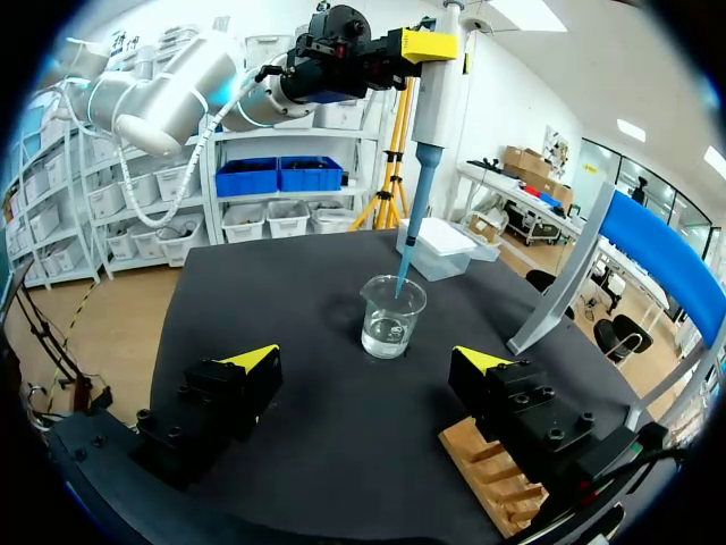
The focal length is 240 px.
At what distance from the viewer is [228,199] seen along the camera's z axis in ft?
4.299

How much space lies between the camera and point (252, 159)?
64.73 inches

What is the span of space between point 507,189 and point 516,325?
1.849 m

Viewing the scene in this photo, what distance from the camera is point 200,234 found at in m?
1.393

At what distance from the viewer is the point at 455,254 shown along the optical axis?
1.320 ft

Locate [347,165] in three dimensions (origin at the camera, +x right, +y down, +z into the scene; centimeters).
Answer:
(-18.7, -92.2, 208.0)

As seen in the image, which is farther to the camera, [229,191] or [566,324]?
[229,191]

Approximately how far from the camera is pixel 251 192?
134.1 cm

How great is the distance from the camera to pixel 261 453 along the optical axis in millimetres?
153

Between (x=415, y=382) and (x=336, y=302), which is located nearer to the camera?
(x=415, y=382)

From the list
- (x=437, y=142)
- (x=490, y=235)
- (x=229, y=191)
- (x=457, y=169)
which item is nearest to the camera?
(x=437, y=142)

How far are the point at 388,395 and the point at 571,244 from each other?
474.5 cm

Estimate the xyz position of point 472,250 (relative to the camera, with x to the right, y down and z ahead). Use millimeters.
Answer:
(197, -28, 422)

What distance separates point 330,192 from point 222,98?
1349 millimetres

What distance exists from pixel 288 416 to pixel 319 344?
0.332 feet

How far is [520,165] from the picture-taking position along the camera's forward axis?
244.7 cm

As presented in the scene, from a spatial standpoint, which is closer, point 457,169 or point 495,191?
point 495,191

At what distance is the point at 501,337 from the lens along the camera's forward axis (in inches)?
12.35

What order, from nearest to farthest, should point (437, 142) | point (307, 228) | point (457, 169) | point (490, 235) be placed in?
point (437, 142) < point (307, 228) < point (490, 235) < point (457, 169)

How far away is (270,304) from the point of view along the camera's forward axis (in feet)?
1.058

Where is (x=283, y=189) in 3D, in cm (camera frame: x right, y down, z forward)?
(-54.2, -48.5, 141.1)

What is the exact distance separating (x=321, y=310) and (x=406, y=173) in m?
2.308

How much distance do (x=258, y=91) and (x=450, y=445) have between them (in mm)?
434
